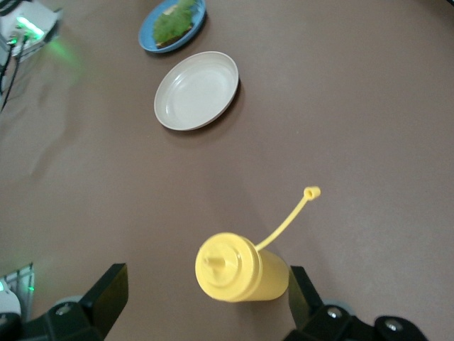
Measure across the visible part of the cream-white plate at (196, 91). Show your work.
Physical span ≈ 19.9 cm
Edge pixels: (163, 125), (230, 57)
Span in pixels = sqrt((230 - 163)^2 + (125 - 57)^2) = 95 px
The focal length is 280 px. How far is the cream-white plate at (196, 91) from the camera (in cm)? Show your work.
Depth = focal length * physical span / span in pixels = 280 * 19.9 / 95 = 58.7 cm
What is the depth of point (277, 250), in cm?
40.4
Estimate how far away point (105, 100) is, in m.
0.723
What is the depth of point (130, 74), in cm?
72.4
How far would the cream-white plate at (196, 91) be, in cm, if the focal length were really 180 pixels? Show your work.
Depth = focal length * physical span / span in pixels = 180 * 19.9 / 95 = 37.7 cm
